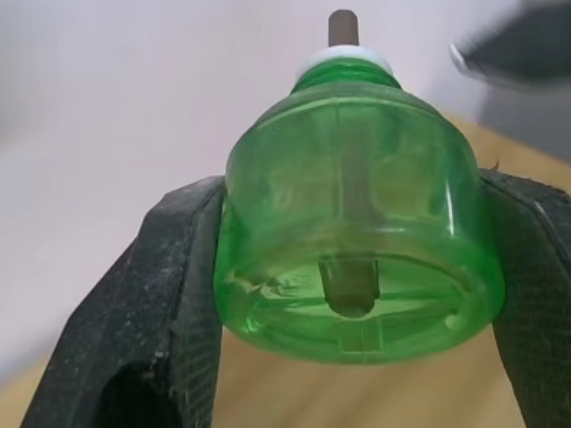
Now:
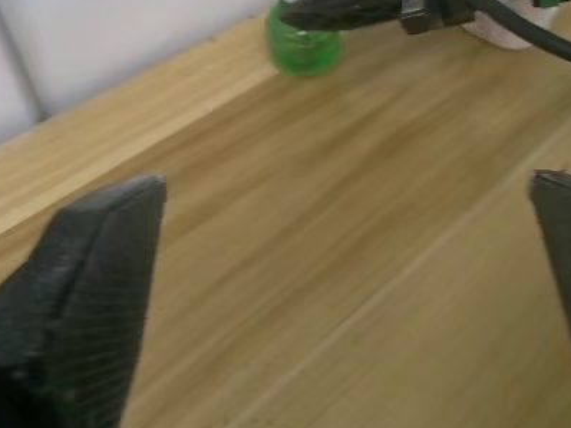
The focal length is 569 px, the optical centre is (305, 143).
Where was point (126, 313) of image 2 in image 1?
on the gripper
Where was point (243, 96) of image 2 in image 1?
hidden
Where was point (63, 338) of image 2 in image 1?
on the gripper
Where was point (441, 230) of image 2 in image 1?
out of view
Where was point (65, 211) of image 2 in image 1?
on the gripper
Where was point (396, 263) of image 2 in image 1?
out of view
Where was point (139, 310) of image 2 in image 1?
on the gripper
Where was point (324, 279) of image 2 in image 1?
out of view
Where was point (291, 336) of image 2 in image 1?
out of view
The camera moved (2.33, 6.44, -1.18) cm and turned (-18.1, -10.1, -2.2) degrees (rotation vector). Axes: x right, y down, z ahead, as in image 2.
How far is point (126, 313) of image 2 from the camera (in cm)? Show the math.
Same point in image 1: it moves with the camera, so can't triangulate
Depth ≈ 7.8 cm
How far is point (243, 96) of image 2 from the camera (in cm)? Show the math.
Same point in image 1: hidden, so can't triangulate
Depth ≈ 35.2 cm
